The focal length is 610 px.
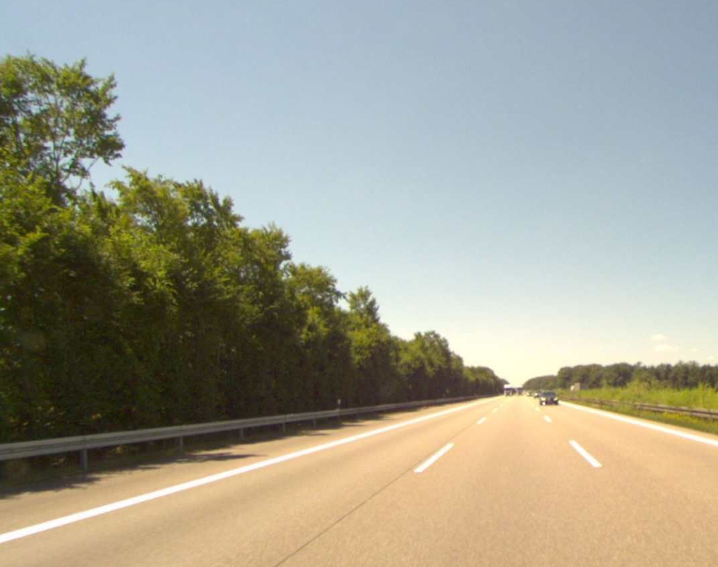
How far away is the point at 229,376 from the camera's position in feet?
89.4

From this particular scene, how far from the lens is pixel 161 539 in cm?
769

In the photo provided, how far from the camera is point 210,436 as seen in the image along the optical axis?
2407 cm

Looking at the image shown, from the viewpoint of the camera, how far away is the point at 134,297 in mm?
21012

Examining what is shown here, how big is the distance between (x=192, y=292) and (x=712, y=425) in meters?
18.4

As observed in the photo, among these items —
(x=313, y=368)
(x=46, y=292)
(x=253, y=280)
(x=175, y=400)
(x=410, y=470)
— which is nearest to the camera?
(x=410, y=470)

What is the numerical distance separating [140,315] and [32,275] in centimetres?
457

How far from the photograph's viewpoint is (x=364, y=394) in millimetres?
46538

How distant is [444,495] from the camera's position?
365 inches

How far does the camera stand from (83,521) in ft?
30.6

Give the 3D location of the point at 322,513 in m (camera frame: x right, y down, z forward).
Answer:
(-0.48, 3.20, 8.51)

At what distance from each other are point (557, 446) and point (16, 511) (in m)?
12.0

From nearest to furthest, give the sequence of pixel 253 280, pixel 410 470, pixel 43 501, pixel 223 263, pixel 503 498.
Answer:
pixel 503 498 → pixel 43 501 → pixel 410 470 → pixel 223 263 → pixel 253 280

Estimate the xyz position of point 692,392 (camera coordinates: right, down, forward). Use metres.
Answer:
(13.20, 4.06, 21.63)

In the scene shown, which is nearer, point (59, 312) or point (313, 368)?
point (59, 312)

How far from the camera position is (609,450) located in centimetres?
1400

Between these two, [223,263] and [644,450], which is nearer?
[644,450]

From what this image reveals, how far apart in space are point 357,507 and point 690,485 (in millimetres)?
5315

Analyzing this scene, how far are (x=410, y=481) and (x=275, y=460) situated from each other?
6.01m

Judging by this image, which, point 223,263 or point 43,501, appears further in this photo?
point 223,263

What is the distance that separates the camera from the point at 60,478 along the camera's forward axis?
15069 mm

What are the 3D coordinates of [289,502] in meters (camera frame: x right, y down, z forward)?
(-1.05, 3.44, 9.74)

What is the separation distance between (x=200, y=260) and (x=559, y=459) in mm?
17231
